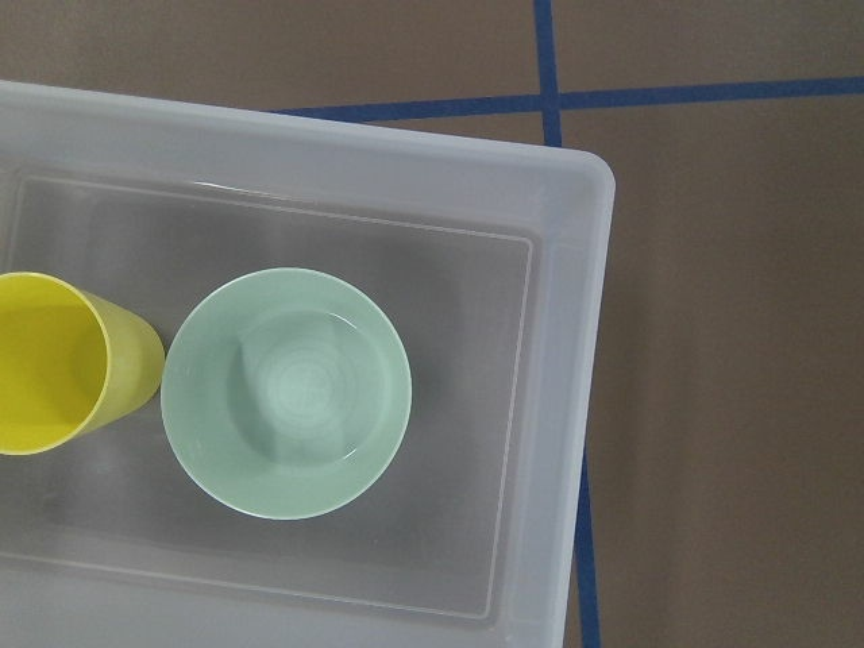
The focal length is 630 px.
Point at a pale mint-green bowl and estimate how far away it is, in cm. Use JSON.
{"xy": [285, 390], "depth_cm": 34.6}
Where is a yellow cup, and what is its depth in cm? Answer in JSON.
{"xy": [56, 362], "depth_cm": 32.7}
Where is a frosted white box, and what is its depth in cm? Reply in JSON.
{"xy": [581, 336], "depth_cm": 25.6}
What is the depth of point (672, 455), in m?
0.34
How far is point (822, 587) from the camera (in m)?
0.34
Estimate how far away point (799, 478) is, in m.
0.34
